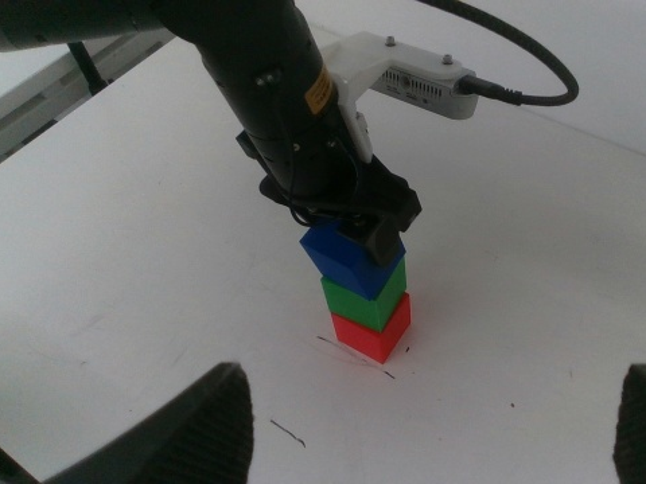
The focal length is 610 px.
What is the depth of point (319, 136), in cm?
32.1
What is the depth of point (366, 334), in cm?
50.9
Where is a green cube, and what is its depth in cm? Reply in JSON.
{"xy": [366, 311], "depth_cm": 48.0}
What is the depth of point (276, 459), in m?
0.491
